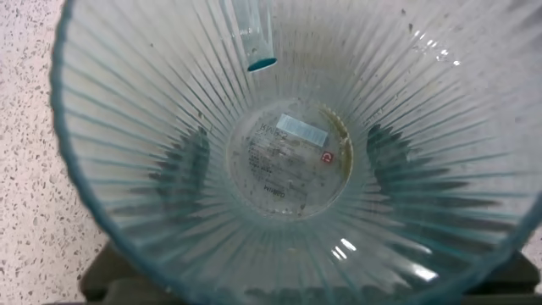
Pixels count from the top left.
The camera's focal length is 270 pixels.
d_depth(pixel (29, 98), pixel (85, 247)) = 3 cm
more distant of pixel (44, 272) / pixel (19, 135) = pixel (19, 135)
camera range to pixel (91, 227) = 17 cm
pixel (47, 242) distance from lens = 17 cm
pixel (36, 280) camera distance = 17 cm
